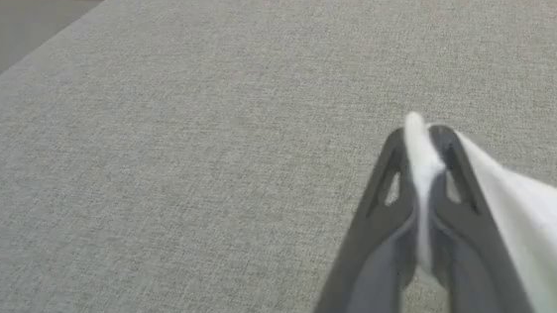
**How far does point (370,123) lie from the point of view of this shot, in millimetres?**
249 millimetres.

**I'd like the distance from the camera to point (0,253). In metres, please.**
0.252 metres.

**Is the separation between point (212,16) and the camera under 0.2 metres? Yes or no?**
No.

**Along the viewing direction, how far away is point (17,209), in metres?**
0.271 metres.

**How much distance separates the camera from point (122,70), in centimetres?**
34.4 centimetres.

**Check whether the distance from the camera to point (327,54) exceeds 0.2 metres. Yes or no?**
Yes.

